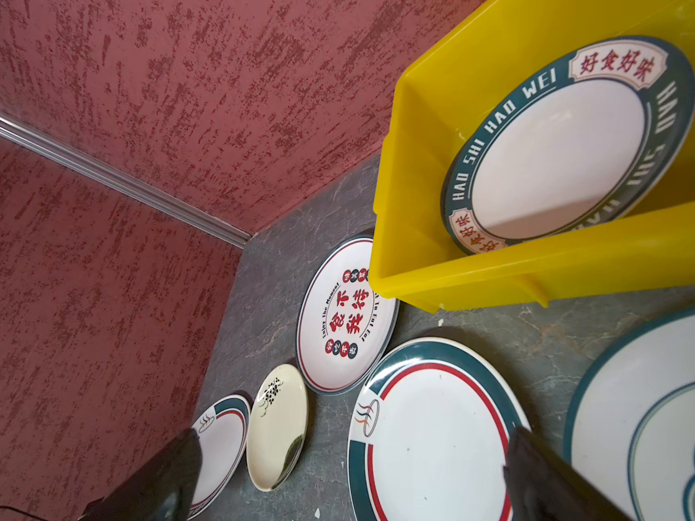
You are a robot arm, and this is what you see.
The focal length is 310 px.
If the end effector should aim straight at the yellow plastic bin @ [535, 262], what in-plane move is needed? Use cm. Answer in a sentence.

Relative to where the gripper currently aims, the yellow plastic bin @ [535, 262] lies 10.3 centimeters right and 1.5 centimeters up.

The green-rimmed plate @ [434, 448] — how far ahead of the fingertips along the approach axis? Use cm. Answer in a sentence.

Along where the gripper points, the separation between its tips and the green-rimmed plate @ [434, 448] is 11.2 centimeters.

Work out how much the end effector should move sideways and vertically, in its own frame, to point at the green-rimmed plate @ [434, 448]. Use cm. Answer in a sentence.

In the end effector's frame, pointing the fingers straight at the green-rimmed plate @ [434, 448] calls for a shift of 7.6 centimeters right and 16.0 centimeters down.

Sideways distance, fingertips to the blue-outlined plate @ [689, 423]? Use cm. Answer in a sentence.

To line the gripper up with the blue-outlined plate @ [689, 423], it needs to move 18.4 centimeters right.

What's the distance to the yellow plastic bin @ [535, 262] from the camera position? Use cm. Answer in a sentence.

The distance between the lens and the yellow plastic bin @ [535, 262] is 16.8 centimeters.

